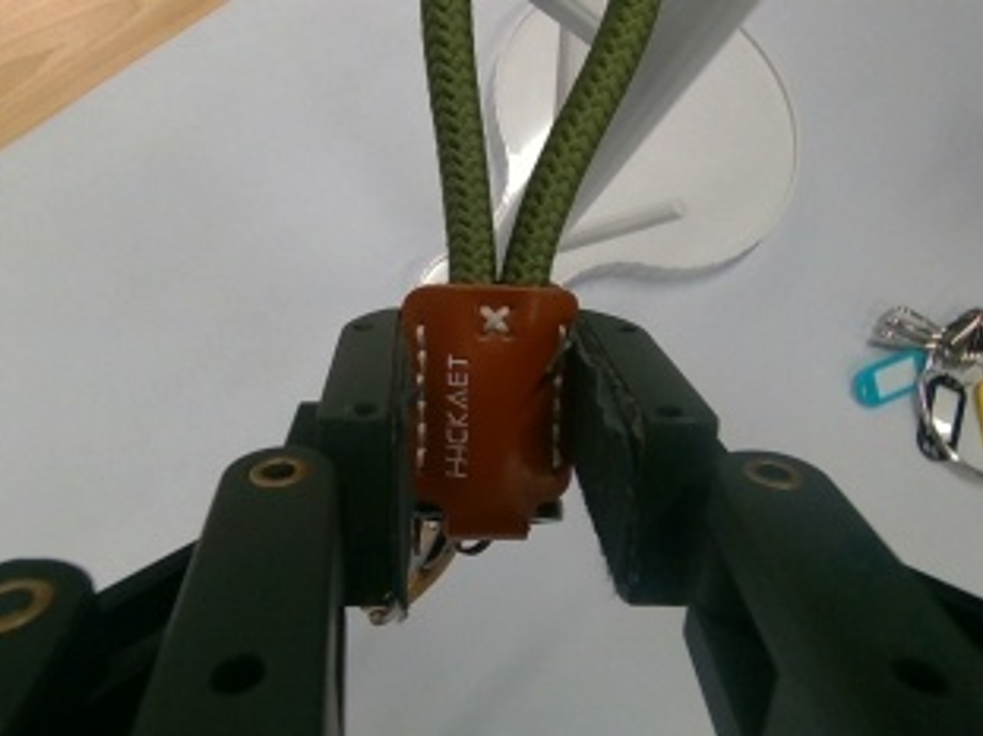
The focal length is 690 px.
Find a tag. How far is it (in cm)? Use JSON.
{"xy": [485, 333], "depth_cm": 9.1}
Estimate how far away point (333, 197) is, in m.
0.324
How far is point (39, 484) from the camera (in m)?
0.277
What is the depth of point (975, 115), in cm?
40.5
